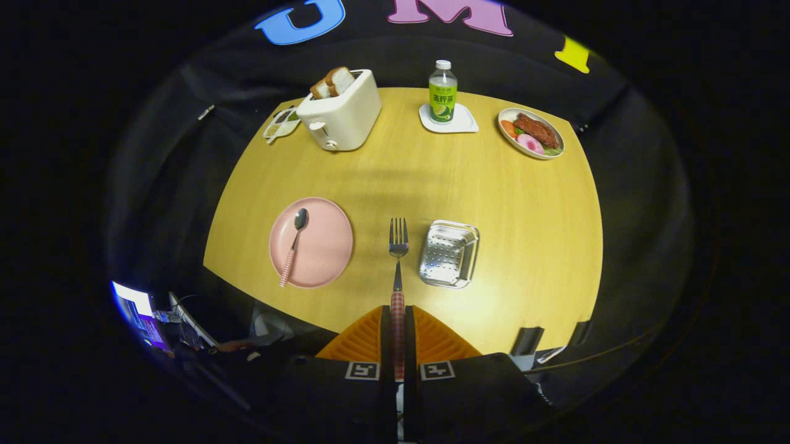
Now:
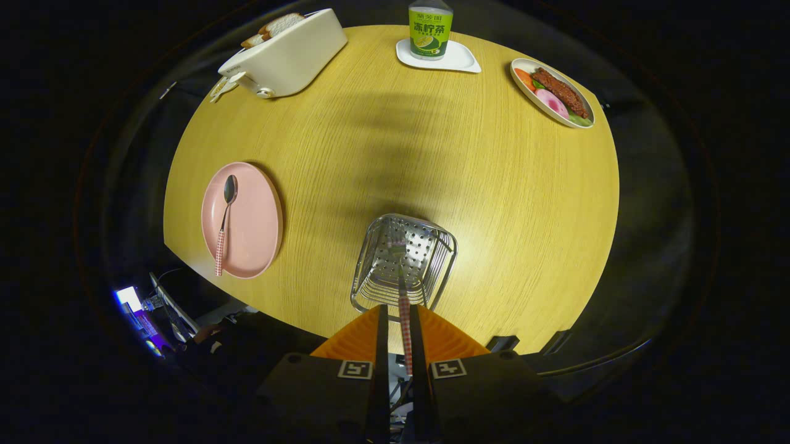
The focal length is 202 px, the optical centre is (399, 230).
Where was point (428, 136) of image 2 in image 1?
[450, 185]
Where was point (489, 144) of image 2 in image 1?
[490, 186]
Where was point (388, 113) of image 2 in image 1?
[423, 171]
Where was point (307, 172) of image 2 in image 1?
[370, 210]
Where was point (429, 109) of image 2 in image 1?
[448, 165]
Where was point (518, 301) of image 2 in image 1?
[533, 294]
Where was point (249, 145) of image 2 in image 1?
[317, 187]
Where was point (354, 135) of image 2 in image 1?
[403, 186]
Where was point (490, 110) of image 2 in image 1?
[488, 162]
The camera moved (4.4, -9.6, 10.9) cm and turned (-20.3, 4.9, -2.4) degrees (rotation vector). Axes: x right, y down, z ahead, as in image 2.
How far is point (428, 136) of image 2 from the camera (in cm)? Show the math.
Match in image 1: (450, 185)
Lens distortion: too large to triangulate
Depth ≈ 24.2 cm
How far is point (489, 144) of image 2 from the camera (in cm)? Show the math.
Match in image 1: (490, 186)
Lens distortion: too large to triangulate
Depth ≈ 23.6 cm
